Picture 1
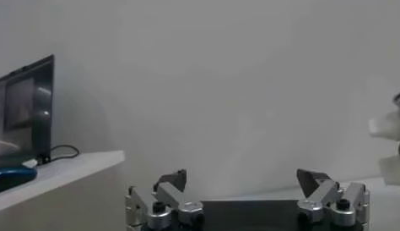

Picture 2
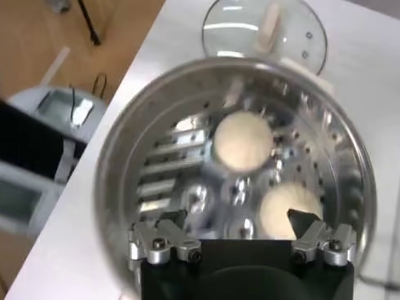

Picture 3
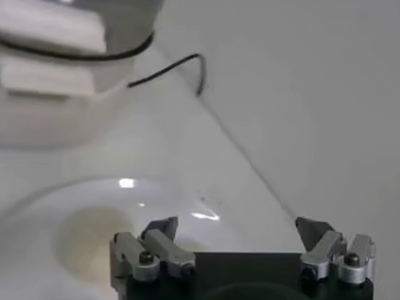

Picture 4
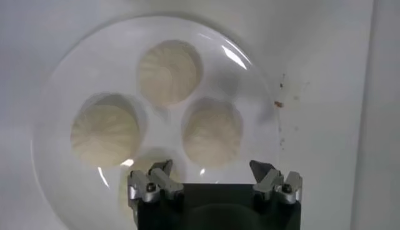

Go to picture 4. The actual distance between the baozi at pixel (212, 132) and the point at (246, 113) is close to 55 mm.
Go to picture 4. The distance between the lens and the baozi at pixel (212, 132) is 293 mm.
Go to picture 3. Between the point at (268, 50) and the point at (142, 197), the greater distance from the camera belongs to the point at (268, 50).
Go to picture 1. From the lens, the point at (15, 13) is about 905 mm away.
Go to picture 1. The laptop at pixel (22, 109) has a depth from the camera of 780 mm.
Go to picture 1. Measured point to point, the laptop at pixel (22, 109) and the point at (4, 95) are 133 mm apart.
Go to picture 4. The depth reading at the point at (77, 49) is 252 mm.
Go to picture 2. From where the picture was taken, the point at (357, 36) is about 599 mm away.
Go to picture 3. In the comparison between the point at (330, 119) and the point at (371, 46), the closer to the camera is the point at (371, 46).
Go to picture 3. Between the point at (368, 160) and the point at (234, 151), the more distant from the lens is the point at (234, 151).
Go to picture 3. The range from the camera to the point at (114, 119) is 459 mm.
